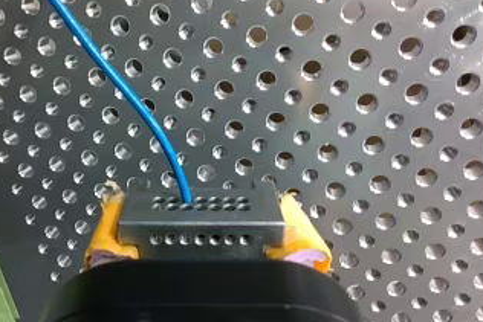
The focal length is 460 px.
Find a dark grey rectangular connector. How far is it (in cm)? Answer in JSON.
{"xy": [223, 226], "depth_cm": 11.9}
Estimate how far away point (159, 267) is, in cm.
9.1
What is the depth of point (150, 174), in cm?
24.1
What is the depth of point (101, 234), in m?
0.127
